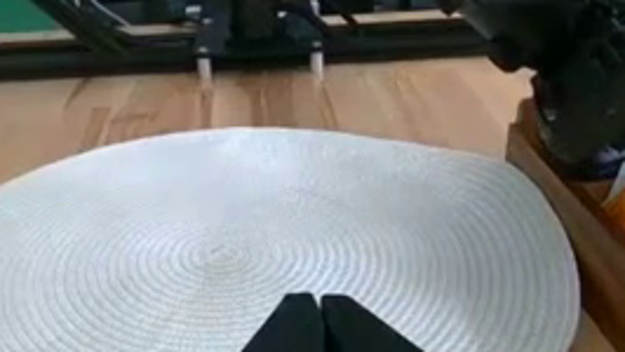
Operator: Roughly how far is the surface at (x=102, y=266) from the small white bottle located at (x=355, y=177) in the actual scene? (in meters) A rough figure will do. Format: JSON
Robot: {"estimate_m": null}
